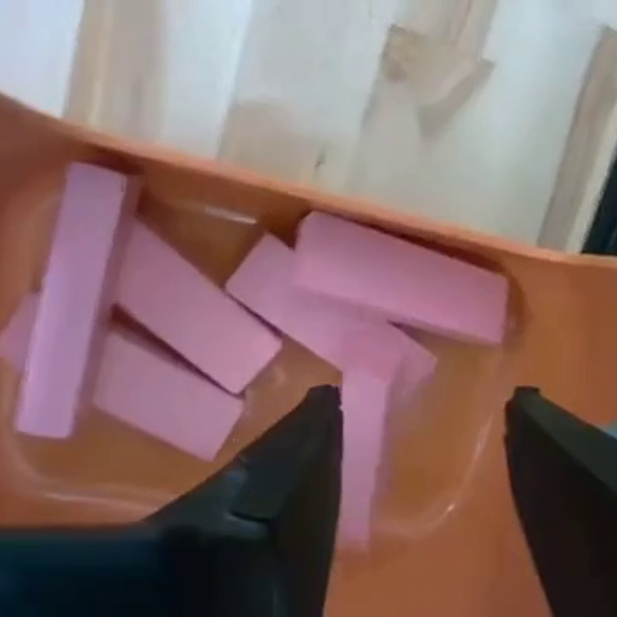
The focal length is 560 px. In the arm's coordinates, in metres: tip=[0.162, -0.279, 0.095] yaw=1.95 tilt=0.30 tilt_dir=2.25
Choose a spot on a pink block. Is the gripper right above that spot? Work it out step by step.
Pink block: at (410, 285)
Spot straight below the gripper: (340, 314)
Error right in the image ≈ 0.021 m
Error up in the image ≈ 0.010 m
Image right, in the arm's axes = (cos(yaw), sin(yaw)) = (cos(1.95), sin(1.95)) = (-0.370, 0.929)
Image up, in the arm's axes = (-sin(yaw), cos(yaw)) = (-0.929, -0.370)
Move = error right · image right + error up · image up = 0.021 · (-0.370, 0.929) + 0.010 · (-0.929, -0.370) = (-0.017, 0.016) m
New position = tip + move = (0.162, -0.279) + (-0.017, 0.016) = (0.145, -0.263) m
Length of the move = √((-0.017)² + 0.016²) = 0.023 m
Lined up (within 0.02 m)? 0.023 ≥ 0.02, so no
